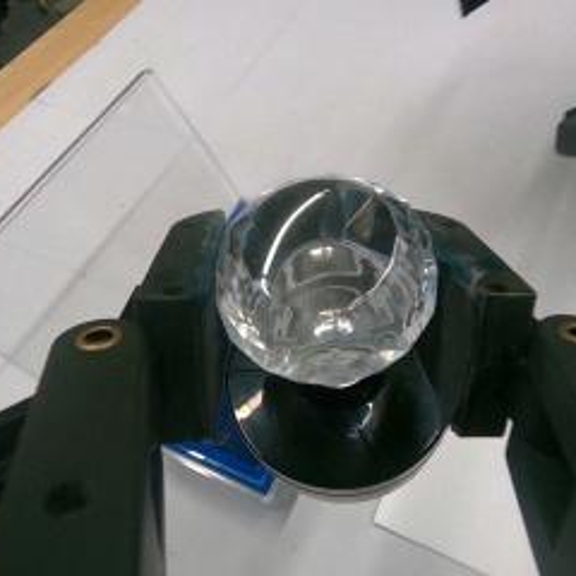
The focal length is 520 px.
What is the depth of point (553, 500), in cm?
7.0
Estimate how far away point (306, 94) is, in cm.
35.9
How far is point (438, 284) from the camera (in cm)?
9.8
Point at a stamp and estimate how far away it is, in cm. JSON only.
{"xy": [327, 282], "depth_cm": 10.0}
